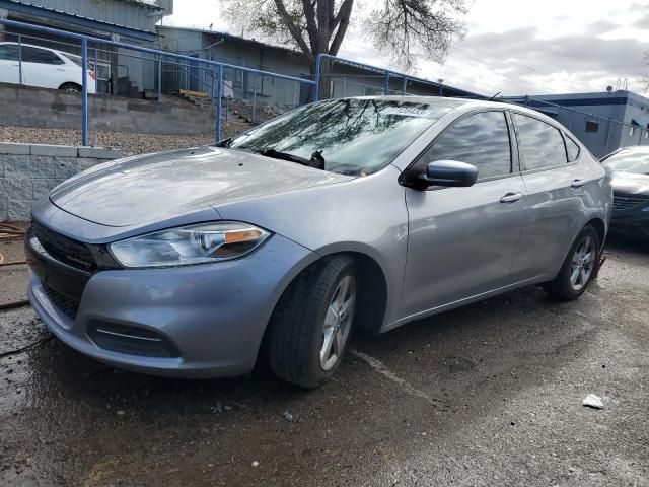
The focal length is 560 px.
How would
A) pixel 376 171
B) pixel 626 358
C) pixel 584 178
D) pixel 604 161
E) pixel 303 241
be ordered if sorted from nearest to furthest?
pixel 303 241, pixel 376 171, pixel 626 358, pixel 584 178, pixel 604 161

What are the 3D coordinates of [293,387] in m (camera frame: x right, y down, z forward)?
(-0.16, 0.74, 2.92)

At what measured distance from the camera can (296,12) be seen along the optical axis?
22766 millimetres

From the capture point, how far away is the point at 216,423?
2.59m

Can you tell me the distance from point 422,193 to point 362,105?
1.11 metres

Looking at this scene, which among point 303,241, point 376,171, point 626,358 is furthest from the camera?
point 626,358

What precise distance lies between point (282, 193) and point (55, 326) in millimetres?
1238

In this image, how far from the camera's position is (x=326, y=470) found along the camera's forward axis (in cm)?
236

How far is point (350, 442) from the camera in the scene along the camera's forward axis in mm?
2559

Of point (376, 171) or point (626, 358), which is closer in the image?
point (376, 171)

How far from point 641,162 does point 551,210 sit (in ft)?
18.9

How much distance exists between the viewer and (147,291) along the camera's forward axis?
2361mm

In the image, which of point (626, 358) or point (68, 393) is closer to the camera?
point (68, 393)

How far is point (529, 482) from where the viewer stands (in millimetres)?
2404

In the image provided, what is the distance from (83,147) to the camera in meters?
5.87

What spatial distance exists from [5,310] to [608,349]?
4.08 metres

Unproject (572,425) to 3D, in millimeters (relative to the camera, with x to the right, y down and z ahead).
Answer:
(1272, 934, 2896)

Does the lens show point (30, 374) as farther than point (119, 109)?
No

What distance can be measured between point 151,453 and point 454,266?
6.54 feet

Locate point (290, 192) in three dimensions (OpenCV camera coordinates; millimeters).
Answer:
(-164, -248, 2729)

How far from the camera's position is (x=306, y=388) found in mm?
2855

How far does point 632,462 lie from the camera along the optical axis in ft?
8.61

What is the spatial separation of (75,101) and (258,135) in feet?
28.4
